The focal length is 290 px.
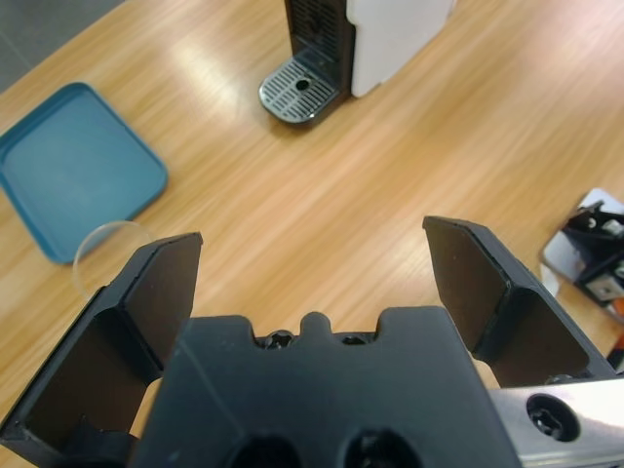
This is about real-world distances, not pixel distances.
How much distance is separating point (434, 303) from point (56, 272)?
1.381 feet

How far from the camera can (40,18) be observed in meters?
1.531

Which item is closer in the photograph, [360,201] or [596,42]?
[360,201]

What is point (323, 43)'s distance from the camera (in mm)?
305

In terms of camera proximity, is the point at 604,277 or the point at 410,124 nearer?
the point at 604,277

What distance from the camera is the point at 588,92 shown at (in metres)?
0.352

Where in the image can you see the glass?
(105, 244)

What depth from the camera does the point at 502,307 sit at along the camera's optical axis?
7.8 cm

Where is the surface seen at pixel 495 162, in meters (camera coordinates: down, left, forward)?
(-0.105, -0.205, 0.333)

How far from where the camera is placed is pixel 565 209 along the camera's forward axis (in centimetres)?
31.4

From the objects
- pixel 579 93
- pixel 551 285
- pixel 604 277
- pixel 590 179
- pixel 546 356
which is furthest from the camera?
pixel 579 93

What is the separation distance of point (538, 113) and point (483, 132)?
0.075 meters

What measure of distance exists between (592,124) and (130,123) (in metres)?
0.580

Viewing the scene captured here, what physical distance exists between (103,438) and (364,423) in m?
0.057

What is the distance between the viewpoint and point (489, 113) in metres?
0.351

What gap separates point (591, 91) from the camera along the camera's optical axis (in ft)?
1.155

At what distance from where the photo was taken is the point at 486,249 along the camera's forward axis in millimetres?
87

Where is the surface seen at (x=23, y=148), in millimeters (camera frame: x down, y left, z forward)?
(-141, 397, 377)
